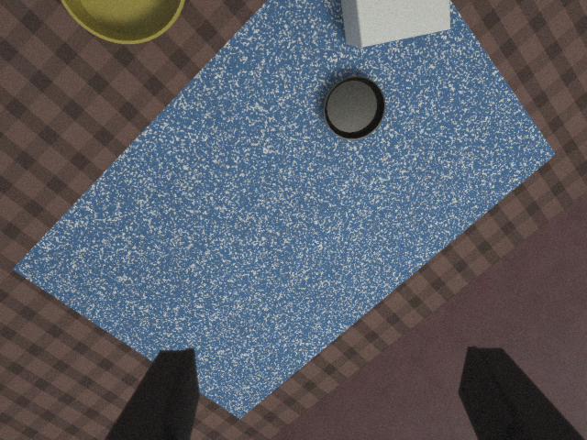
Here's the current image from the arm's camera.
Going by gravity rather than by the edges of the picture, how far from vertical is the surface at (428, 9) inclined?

~90°.

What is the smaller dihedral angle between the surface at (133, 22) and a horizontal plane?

~0°.

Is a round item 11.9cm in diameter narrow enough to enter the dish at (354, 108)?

No.

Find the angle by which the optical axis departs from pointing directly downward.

~24°.

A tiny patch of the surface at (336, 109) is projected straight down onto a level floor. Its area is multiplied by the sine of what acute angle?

~90°.

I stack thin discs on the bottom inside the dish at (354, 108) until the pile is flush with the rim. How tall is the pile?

~0.9cm.

